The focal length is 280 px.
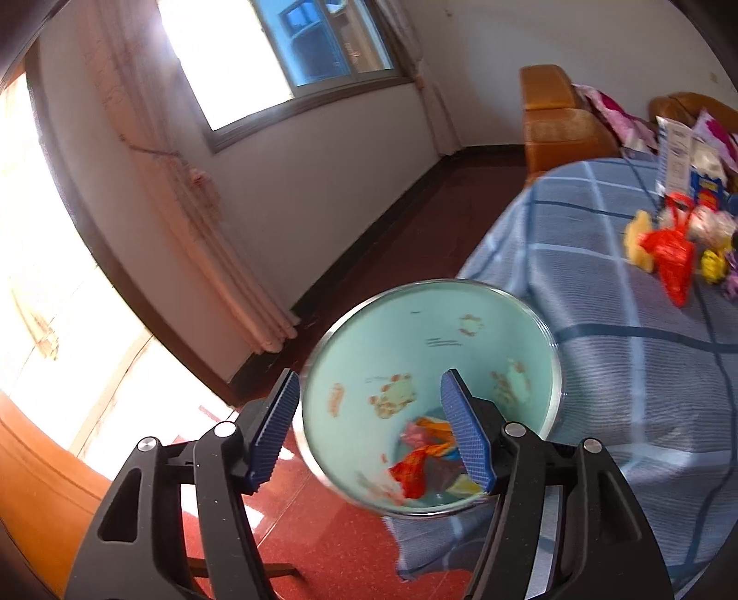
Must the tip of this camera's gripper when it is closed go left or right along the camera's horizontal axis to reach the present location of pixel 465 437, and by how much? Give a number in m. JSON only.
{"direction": "right", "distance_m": 0.032}

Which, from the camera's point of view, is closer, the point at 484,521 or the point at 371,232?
the point at 484,521

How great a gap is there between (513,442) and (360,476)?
219 millimetres

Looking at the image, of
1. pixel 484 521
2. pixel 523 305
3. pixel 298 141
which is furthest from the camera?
pixel 298 141

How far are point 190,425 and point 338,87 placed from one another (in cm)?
200.9

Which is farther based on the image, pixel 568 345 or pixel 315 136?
pixel 315 136

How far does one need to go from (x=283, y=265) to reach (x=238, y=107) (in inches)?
30.19

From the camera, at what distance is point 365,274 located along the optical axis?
1494mm

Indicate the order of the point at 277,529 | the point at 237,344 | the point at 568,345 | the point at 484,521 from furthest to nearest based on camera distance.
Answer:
the point at 237,344 → the point at 277,529 → the point at 484,521 → the point at 568,345

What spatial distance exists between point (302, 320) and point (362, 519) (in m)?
0.92

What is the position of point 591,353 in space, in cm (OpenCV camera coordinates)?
(16.1, 3.6, 15.8)

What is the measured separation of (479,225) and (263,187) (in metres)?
1.16

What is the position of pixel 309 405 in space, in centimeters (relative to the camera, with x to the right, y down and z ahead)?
(-5.3, 9.0, 23.6)

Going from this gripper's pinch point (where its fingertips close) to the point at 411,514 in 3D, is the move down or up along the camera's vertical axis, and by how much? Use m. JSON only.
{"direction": "down", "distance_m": 0.091}

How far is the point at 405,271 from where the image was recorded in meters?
1.41

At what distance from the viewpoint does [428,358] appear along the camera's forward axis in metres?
0.35

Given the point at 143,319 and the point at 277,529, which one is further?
the point at 143,319

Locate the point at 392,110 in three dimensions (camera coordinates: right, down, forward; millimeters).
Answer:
(163, -1355, 1665)

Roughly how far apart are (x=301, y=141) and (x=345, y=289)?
77.5cm

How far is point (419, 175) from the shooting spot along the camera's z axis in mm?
2040

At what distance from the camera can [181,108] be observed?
2.212 feet

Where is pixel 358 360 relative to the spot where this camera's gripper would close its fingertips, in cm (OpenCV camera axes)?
(-1.2, 2.9, 18.2)

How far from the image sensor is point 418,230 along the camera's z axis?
1674mm

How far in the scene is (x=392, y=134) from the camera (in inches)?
67.04

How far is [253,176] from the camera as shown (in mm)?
1015

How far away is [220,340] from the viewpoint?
0.99m

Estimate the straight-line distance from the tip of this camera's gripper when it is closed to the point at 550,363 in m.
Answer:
0.14
